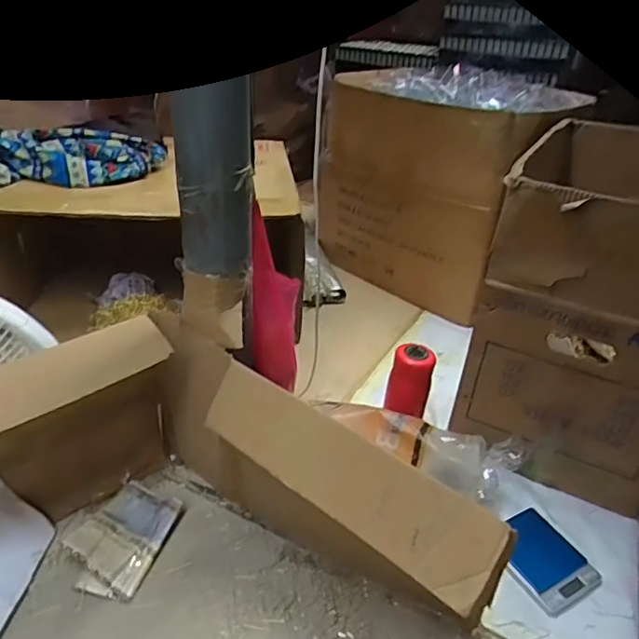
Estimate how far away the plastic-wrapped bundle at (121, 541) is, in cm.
71.1
